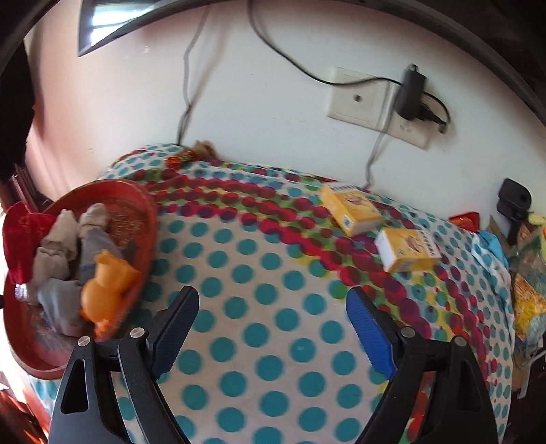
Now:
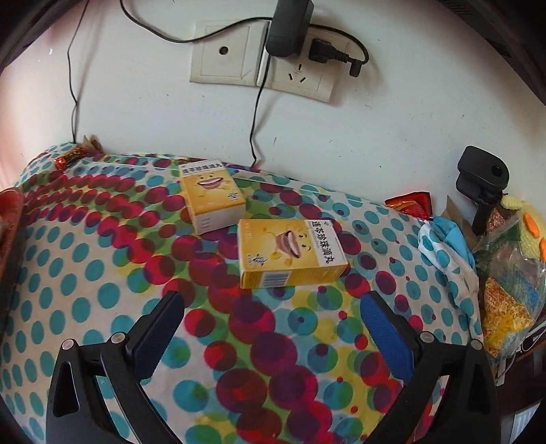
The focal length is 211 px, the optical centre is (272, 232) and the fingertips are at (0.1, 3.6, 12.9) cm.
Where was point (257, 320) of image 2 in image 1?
[398, 291]
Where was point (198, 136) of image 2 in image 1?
[325, 159]
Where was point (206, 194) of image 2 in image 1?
[357, 209]
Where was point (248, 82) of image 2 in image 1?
[372, 126]
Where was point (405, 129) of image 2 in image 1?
[466, 167]
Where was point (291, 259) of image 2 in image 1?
[416, 252]
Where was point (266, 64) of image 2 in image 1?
[387, 115]
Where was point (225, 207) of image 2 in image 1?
[371, 218]
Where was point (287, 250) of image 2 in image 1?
[413, 247]
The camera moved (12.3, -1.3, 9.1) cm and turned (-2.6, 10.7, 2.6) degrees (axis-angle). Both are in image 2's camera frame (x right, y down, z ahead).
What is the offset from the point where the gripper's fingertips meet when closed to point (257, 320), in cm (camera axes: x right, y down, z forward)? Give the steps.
In image 1: (398, 291)
Lens distortion: too large to triangulate
Depth ≈ 15.0 cm
Right of the camera ≈ -1.1 cm
Down from the camera ≈ 6.8 cm
Offset = (right, down, depth) − fingertips = (-1.1, 6.8, 15.0) − (0.1, 3.6, 12.9) = (-1.2, 3.2, 2.1) cm
If I closed now, would that point be between the fingertips? no
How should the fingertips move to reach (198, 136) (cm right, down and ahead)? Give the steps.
In image 1: (325, 159)
Lens distortion: too large to triangulate
Depth ≈ 25.4 cm
Right of the camera ≈ -10.1 cm
Down from the camera ≈ -13.0 cm
Offset = (right, down, depth) − fingertips = (-10.1, -13.0, 25.4) − (0.1, 3.6, 12.9) = (-10.2, -16.6, 12.5) cm
If I closed now, would that point be between the fingertips? no
